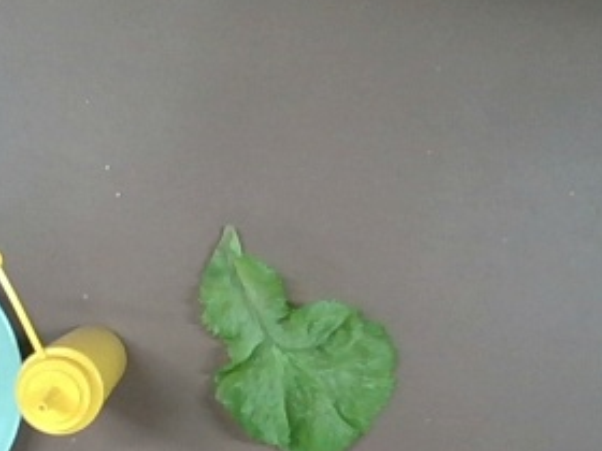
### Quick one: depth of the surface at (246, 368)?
560 mm.

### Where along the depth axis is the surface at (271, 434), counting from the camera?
550 mm.

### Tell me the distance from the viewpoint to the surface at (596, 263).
608 mm.

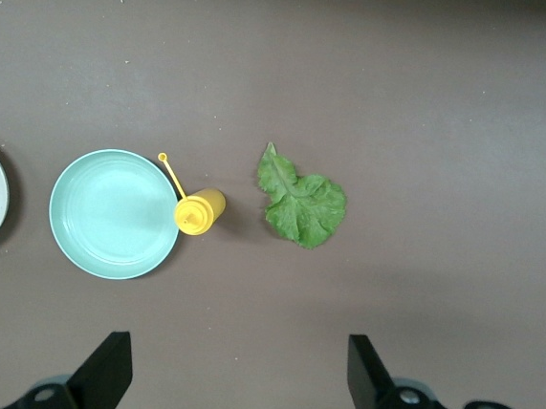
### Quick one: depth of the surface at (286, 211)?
564 mm.

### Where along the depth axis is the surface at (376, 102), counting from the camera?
569 mm.

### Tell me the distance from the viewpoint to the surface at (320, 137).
573 mm.

